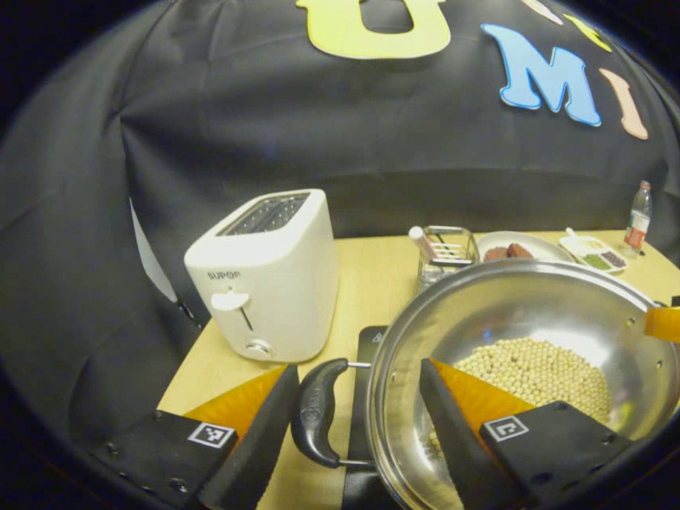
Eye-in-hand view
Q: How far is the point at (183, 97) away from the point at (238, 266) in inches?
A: The distance from the point at (183, 97) to the point at (238, 266) is 21.5 inches.
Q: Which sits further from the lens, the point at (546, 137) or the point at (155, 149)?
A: Of the point at (155, 149) and the point at (546, 137), the more distant from the viewpoint is the point at (155, 149).
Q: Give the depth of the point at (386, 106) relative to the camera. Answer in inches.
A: The z-distance from the camera to the point at (386, 106) is 16.8 inches.
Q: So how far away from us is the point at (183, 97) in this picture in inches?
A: Seen from the camera, the point at (183, 97) lies at a depth of 15.6 inches.
